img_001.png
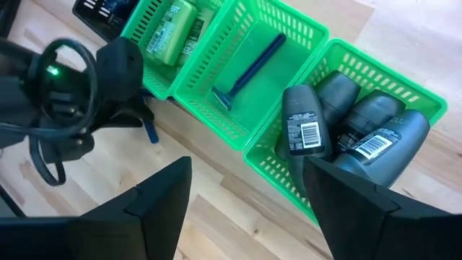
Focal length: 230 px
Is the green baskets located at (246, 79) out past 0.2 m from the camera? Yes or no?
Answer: Yes.
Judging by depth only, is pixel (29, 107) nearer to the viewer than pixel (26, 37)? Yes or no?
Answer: Yes.
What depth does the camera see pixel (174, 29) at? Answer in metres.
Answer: The depth is 0.291 m.
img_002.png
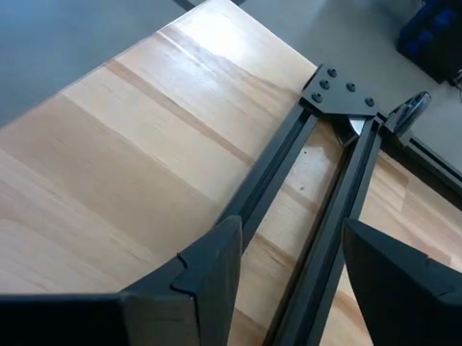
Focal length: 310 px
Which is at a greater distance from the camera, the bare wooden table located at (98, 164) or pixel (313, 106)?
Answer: Looks like pixel (313, 106).
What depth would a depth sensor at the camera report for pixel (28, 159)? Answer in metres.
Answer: Approximately 0.188 m.
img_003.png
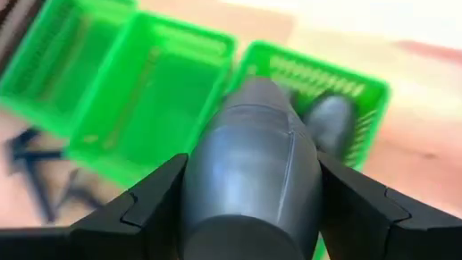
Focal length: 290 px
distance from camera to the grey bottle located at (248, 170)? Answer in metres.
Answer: About 0.074 m from the camera.
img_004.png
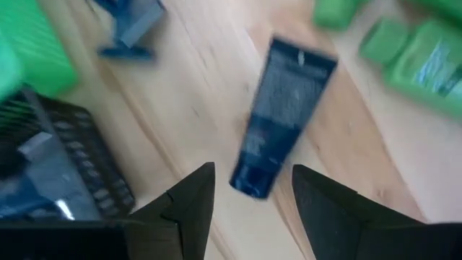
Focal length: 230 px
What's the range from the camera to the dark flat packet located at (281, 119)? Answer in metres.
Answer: 0.147 m, roughly.
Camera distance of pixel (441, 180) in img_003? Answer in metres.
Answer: Depth: 0.232 m.
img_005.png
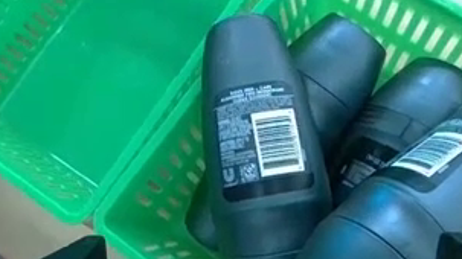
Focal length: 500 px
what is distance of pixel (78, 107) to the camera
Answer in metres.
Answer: I'd say 0.258 m.
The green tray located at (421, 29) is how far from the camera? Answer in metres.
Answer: Around 0.208 m.
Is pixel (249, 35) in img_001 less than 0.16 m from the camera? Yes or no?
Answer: No.
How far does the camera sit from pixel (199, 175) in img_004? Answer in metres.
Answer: Roughly 0.089 m.
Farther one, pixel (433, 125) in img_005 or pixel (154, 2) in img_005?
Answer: I think pixel (154, 2) in img_005.
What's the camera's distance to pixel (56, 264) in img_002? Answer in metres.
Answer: Roughly 0.167 m from the viewpoint.
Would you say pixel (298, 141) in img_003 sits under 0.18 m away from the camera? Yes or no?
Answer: Yes.
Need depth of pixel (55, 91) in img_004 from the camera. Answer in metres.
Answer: 0.168 m.
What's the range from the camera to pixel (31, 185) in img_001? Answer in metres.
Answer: About 0.469 m from the camera.
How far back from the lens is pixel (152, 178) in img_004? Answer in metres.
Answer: 0.181 m or so.
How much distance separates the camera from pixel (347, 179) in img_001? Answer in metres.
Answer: Around 0.079 m.
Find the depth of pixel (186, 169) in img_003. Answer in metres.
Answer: Maybe 0.089 m.
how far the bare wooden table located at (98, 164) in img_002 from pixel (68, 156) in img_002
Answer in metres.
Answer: I get 0.017 m.
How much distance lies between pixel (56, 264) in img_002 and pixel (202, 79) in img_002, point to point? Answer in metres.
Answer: I'd say 0.158 m.
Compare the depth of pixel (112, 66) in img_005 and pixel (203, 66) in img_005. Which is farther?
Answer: Pixel (112, 66) in img_005, by depth.
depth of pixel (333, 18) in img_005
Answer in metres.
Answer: It's roughly 0.212 m from the lens.
